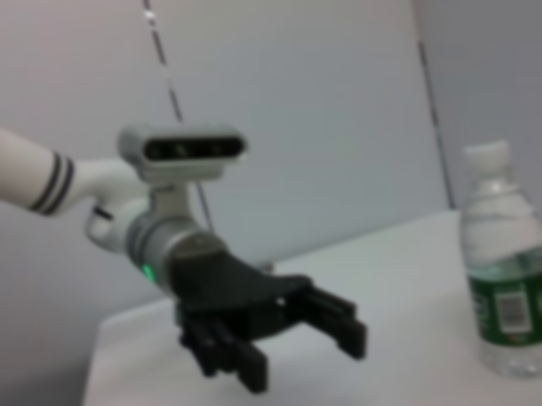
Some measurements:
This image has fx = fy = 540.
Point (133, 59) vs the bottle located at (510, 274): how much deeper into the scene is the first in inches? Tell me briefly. 15.2 inches more distance.
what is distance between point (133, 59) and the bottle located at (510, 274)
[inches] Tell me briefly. approx 23.3 inches
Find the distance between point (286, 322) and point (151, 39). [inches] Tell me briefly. Just about 22.5 inches.
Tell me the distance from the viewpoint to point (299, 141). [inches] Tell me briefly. Point (299, 141) sits about 33.9 inches away.
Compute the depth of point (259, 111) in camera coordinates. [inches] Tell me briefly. Around 33.0 inches.
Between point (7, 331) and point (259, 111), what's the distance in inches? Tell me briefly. Roughly 19.3 inches.
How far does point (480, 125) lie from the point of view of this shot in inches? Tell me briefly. Depth: 31.1 inches.
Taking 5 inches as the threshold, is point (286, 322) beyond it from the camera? yes
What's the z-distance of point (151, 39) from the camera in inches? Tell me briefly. Around 30.8 inches.
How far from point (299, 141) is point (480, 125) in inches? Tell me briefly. 10.6 inches or so.
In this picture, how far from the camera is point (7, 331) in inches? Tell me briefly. Point (7, 331) sits about 31.8 inches away.
